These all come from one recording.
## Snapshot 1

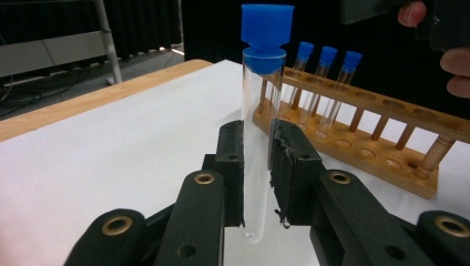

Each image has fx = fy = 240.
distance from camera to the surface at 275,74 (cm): 7.0
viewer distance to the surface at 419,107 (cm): 26.9
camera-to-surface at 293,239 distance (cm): 21.9
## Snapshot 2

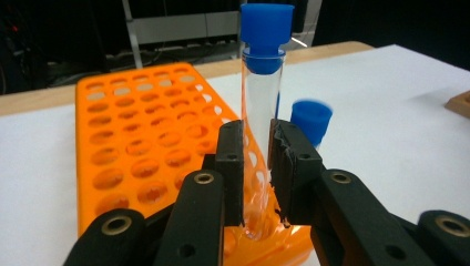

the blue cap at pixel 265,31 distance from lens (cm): 6.3
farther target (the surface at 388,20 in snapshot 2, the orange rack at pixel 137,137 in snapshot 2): surface at 388,20 in snapshot 2
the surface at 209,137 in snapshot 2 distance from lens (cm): 18.8
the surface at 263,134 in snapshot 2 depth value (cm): 7.9
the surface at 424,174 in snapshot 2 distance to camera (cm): 23.1
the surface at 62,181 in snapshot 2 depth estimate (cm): 20.7
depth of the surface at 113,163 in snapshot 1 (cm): 28.3
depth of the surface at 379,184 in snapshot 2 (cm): 22.0
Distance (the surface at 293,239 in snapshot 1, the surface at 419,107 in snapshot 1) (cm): 20.6
